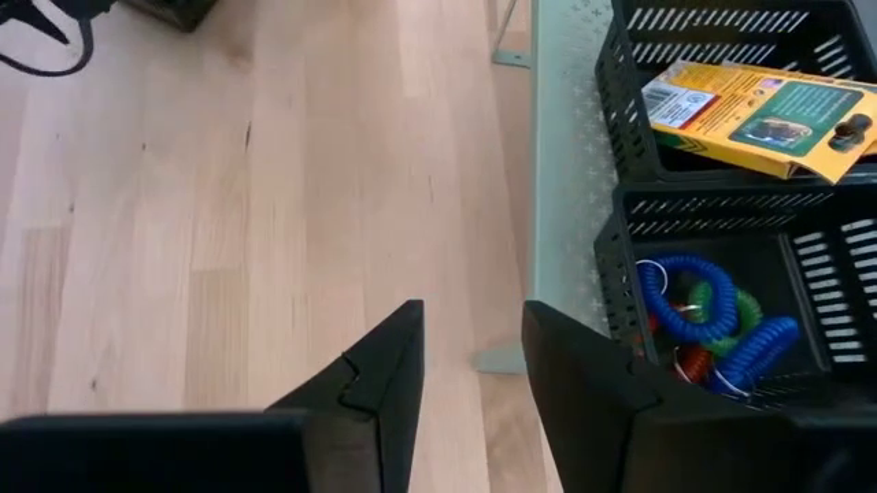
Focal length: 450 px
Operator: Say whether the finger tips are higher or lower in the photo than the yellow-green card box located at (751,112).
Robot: Lower
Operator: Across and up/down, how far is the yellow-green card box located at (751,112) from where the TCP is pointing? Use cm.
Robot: Right 15.6 centimetres, then up 3.9 centimetres
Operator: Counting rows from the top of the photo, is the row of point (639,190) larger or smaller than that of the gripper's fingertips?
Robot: Smaller
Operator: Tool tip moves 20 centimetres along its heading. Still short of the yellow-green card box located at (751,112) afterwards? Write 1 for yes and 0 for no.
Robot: 0
